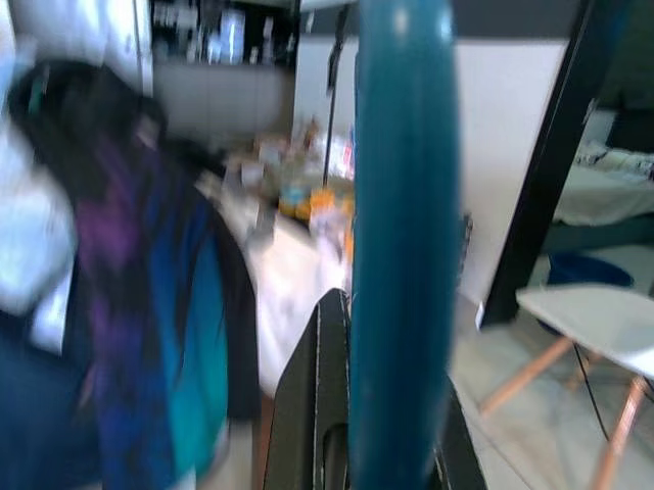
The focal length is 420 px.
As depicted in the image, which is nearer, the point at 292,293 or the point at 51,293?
the point at 51,293

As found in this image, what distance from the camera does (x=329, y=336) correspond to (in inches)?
3.19

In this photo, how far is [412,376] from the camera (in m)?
0.057

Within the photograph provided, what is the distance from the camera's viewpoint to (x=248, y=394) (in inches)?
17.91

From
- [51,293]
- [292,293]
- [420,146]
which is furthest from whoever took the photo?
[292,293]

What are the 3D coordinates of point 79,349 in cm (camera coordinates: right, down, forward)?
(-20.5, 8.6, 33.8)

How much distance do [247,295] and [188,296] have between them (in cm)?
7.3

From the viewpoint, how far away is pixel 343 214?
817mm

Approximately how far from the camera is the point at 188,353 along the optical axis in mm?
379

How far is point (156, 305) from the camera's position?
348mm

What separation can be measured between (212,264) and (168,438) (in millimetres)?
165

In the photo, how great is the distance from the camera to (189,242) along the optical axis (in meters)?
0.363

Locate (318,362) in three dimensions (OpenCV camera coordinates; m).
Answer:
(-0.002, 0.021, 0.075)

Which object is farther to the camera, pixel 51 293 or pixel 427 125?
pixel 51 293

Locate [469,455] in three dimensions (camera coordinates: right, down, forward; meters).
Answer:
(0.023, 0.035, 0.068)

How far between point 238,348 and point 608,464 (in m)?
0.968

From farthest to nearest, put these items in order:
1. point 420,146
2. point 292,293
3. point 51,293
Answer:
point 292,293, point 51,293, point 420,146

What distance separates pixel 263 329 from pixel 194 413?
11.5 cm

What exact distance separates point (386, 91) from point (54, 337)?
0.372 meters

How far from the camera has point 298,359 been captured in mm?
78

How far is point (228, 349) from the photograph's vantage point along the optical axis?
1.389 ft

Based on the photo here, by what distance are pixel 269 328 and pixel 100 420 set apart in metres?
0.185

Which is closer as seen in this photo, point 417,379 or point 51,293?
point 417,379
